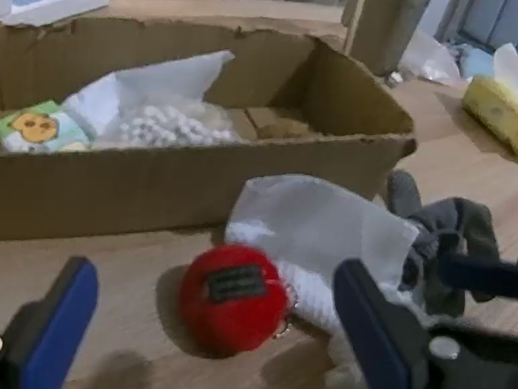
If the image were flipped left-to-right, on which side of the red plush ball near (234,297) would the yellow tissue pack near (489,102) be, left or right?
Left.
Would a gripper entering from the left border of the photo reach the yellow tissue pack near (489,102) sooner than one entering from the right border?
No.
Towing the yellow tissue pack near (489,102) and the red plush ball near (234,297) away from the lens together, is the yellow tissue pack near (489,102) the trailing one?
No.
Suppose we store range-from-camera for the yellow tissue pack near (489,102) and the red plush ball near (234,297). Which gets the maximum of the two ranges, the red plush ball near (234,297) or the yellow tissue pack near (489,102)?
The yellow tissue pack.
